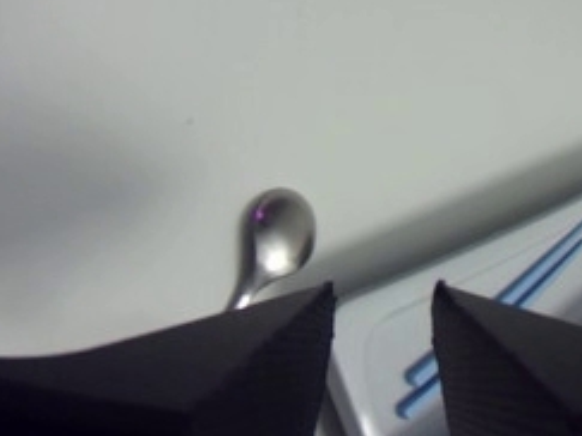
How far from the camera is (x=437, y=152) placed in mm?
271

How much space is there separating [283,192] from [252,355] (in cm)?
16.1

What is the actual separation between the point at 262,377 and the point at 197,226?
142mm

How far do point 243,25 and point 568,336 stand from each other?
0.673ft

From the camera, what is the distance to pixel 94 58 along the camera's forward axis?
20.0 centimetres

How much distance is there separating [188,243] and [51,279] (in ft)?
0.18

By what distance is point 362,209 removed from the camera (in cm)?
24.4

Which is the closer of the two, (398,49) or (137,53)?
(137,53)

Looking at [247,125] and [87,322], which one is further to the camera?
[247,125]

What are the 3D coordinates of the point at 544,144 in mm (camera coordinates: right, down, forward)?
(159, -44, 315)

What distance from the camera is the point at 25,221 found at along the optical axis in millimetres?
179

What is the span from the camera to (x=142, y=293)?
194 mm

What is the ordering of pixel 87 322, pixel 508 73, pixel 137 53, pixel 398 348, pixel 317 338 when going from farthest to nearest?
pixel 508 73 → pixel 398 348 → pixel 137 53 → pixel 87 322 → pixel 317 338

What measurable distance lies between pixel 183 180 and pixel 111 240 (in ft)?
0.12

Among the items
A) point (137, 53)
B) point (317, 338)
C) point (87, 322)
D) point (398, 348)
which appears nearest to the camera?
point (317, 338)

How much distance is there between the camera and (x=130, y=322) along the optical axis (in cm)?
19.0

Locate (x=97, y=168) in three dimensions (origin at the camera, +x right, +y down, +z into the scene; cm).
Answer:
(-7.3, -1.6, 19.4)

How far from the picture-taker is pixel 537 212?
0.30 metres

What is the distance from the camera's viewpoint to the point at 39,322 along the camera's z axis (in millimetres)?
175

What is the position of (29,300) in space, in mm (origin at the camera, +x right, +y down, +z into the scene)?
(-92, 31, 175)

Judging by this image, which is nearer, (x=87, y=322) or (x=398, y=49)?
(x=87, y=322)

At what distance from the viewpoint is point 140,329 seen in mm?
191

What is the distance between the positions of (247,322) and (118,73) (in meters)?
0.15
